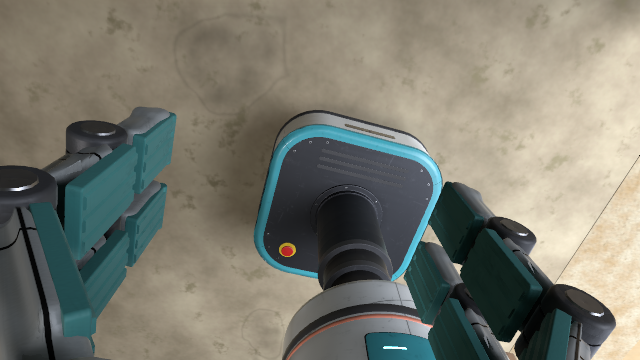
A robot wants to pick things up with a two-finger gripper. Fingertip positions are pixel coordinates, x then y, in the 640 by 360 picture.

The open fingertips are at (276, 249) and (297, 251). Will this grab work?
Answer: Yes

